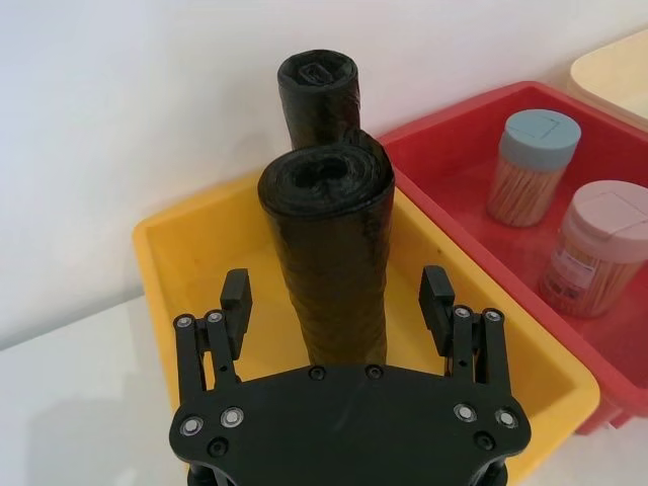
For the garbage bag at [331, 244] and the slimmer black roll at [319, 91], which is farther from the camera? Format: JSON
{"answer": "slimmer black roll"}
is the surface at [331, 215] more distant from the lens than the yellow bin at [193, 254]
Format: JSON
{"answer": false}
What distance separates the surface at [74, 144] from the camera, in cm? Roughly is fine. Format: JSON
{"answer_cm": 26}
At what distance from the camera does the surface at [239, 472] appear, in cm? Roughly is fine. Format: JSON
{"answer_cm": 9}
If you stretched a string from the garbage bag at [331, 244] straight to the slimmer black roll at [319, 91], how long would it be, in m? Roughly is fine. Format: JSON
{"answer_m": 0.10}
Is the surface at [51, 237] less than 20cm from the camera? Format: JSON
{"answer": false}
